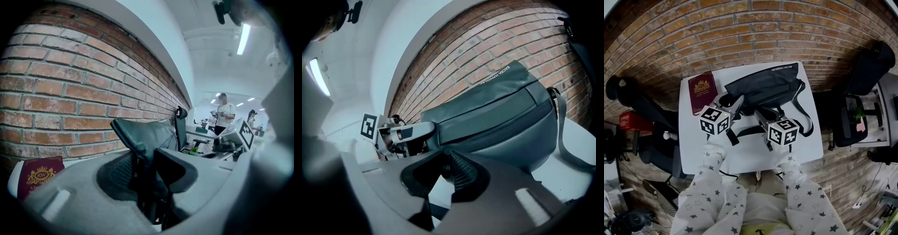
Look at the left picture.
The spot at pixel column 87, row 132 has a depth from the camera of 22.7 centimetres.
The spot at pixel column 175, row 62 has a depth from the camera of 47.8 centimetres.
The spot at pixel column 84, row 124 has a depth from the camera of 21.8 centimetres.
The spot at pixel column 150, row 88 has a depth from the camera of 48.8 centimetres.
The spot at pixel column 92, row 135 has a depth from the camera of 24.3 centimetres.
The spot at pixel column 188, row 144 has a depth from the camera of 230.8 centimetres.
